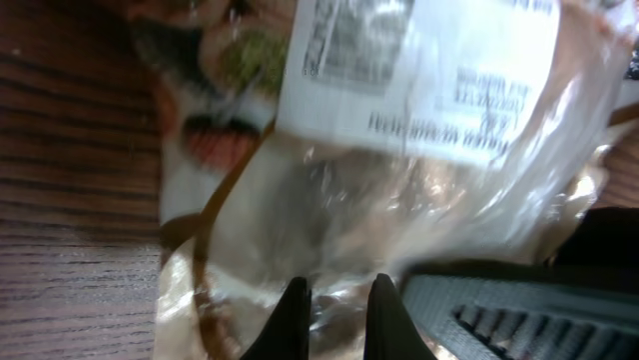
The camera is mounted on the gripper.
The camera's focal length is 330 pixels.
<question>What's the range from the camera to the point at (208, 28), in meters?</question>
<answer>Depth: 0.072 m.</answer>
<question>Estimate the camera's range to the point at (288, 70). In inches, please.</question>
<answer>Its depth is about 3.3 in.</answer>
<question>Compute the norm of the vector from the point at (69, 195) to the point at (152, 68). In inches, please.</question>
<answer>The distance is about 1.4 in.</answer>
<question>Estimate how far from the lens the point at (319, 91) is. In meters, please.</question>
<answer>It's about 0.087 m away.</answer>
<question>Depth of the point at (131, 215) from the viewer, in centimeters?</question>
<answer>Estimated at 8.0 cm.</answer>
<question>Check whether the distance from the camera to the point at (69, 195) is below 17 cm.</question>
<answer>yes</answer>
